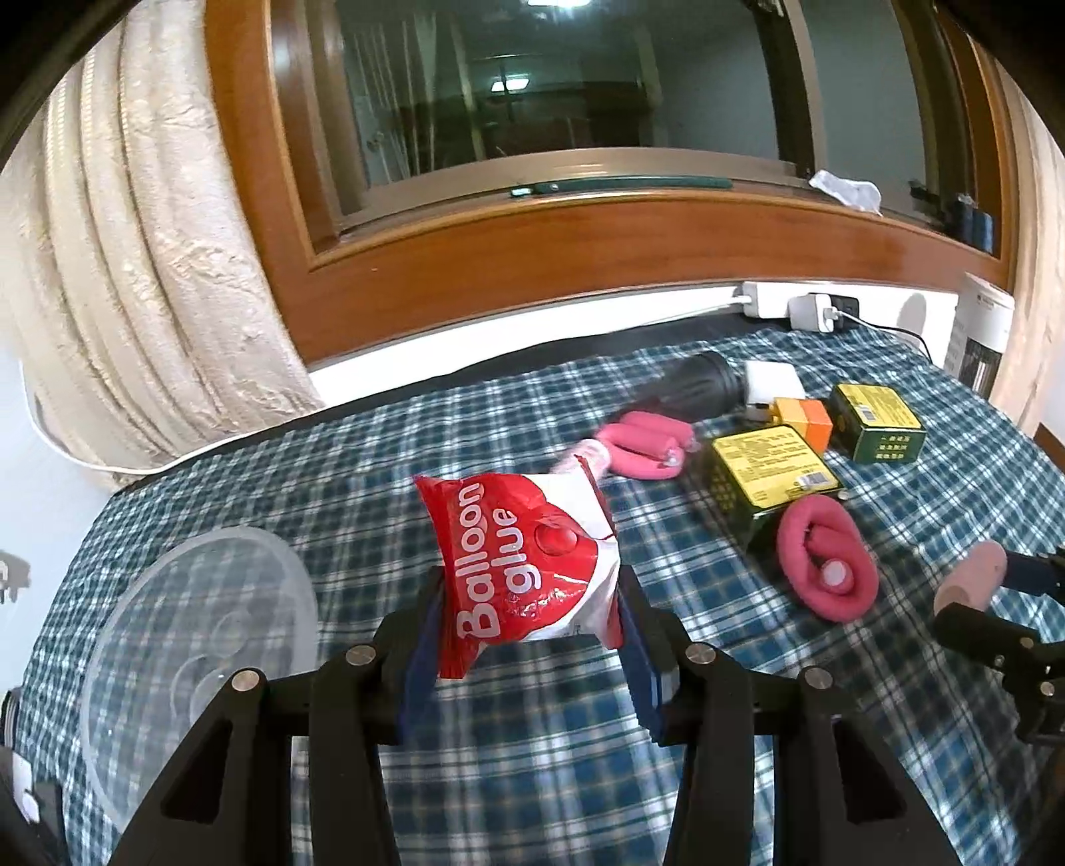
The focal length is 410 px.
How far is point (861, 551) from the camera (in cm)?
14.8
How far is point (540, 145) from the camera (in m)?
0.41
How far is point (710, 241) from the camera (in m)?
0.39
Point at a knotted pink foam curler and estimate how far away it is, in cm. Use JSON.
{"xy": [819, 530], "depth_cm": 16.4}
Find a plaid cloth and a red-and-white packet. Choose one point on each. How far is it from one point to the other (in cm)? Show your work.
Plaid cloth: at (530, 759), depth ≈ 13.6 cm
Red-and-white packet: at (526, 545), depth ≈ 10.9 cm
Offset in the image plane ≈ 9.7 cm
Depth offset = 13.6 − 10.9 = 2.7 cm
Distance = √(offset in the image plane² + depth offset²) = √(9.7² + 2.7²) = 10.1 cm
